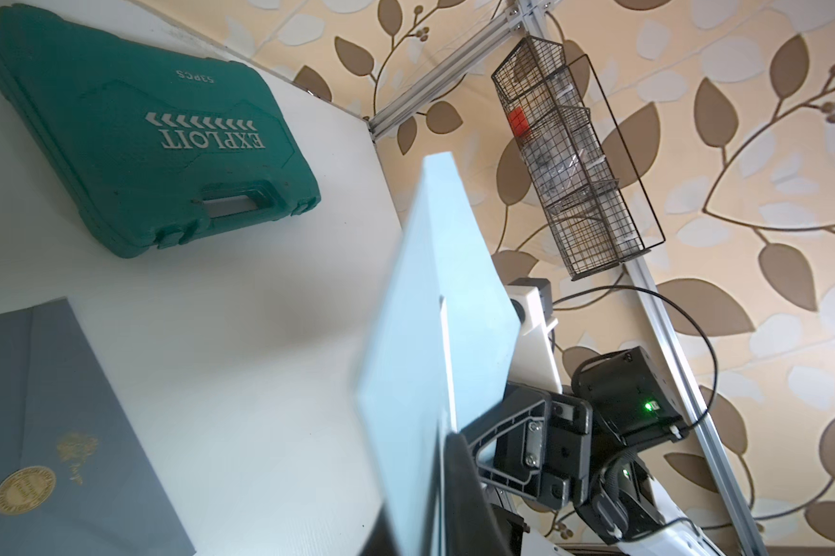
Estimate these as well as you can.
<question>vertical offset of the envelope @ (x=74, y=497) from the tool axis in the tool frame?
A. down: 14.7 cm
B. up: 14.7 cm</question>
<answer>A.</answer>
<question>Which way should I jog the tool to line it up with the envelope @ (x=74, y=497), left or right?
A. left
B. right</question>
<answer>A.</answer>
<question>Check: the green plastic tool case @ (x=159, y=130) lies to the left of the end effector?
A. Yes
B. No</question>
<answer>A.</answer>
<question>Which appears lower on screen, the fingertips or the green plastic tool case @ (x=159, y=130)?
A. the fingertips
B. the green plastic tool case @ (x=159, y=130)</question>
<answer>A.</answer>
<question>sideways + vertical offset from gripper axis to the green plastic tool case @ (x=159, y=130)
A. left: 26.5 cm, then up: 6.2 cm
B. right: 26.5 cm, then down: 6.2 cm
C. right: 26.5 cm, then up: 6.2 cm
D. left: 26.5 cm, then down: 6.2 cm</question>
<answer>A.</answer>
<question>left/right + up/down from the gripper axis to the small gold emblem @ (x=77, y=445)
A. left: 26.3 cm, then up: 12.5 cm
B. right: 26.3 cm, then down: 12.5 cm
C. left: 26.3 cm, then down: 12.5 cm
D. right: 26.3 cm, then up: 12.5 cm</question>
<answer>C.</answer>
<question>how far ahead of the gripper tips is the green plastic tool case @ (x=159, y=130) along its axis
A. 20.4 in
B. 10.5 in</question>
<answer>B.</answer>
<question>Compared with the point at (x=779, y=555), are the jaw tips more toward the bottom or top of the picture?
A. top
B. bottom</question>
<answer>A.</answer>
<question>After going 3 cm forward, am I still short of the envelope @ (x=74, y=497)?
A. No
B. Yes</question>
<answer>B.</answer>
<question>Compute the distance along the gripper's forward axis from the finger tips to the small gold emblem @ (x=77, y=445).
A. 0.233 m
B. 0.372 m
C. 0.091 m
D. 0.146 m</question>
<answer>C.</answer>
